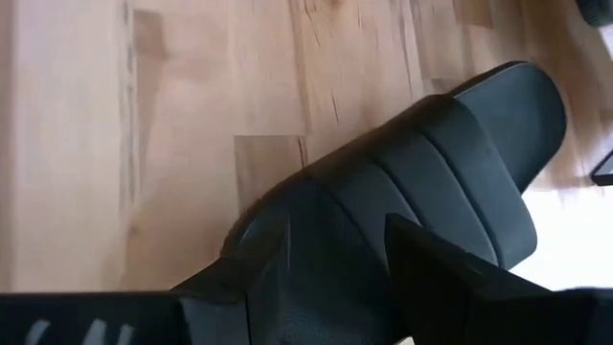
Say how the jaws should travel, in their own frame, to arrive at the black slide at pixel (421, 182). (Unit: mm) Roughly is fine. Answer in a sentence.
That's 34 millimetres to the right, 7 millimetres up and 23 millimetres forward.

